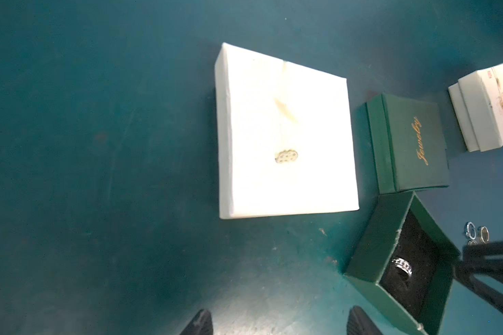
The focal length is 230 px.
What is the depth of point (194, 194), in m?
0.139
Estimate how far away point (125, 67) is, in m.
0.131
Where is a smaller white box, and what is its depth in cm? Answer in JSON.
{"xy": [488, 108], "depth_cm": 26.0}
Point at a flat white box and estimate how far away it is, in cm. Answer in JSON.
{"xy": [286, 133], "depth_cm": 13.1}
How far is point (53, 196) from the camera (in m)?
0.110
